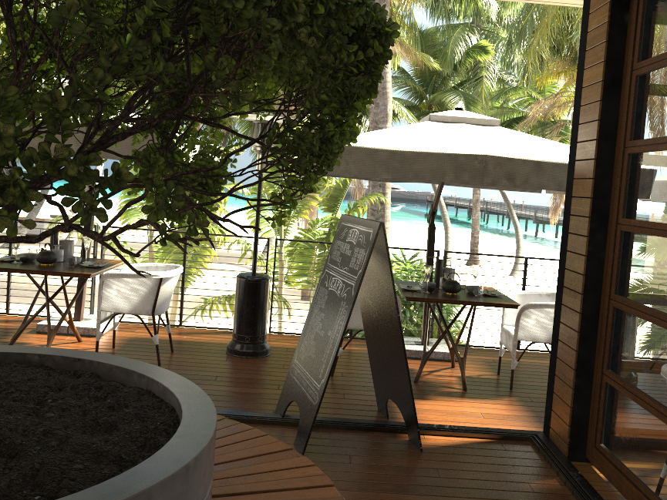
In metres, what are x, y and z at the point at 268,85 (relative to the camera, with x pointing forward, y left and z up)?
(2.23, 0.21, 0.54)

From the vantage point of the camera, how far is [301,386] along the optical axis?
14.4 ft

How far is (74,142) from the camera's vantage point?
462 centimetres

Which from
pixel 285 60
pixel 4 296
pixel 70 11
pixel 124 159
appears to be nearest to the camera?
pixel 70 11

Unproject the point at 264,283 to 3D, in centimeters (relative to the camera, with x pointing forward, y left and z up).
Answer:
(613, 61, -30)

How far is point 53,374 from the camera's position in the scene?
2589 mm

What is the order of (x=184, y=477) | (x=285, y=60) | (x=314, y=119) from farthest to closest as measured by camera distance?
(x=184, y=477) → (x=314, y=119) → (x=285, y=60)

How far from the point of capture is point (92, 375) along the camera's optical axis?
8.60 feet

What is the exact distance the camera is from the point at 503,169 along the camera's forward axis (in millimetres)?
4681

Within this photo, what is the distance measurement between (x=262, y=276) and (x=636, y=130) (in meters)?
3.42

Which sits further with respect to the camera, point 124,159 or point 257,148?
point 257,148

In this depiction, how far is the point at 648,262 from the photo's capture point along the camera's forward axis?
363 cm

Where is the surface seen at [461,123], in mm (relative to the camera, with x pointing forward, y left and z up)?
(5531, -1046, 1033)

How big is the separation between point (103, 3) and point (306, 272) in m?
9.34

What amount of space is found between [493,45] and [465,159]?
3027 centimetres

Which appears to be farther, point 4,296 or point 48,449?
point 4,296

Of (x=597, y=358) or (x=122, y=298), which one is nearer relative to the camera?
(x=597, y=358)

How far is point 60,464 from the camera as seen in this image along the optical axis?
5.92ft

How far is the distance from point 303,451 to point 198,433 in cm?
212

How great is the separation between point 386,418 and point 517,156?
203 cm

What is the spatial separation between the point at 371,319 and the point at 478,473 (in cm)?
120

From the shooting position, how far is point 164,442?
2.05m

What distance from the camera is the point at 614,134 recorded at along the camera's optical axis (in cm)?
406
